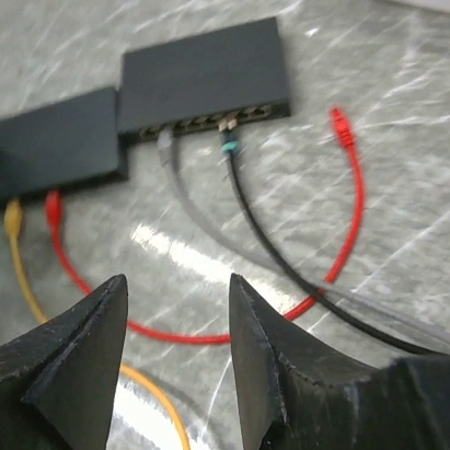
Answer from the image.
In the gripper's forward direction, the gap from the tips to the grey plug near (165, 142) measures 0.23 metres.
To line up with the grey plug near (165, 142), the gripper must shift left.
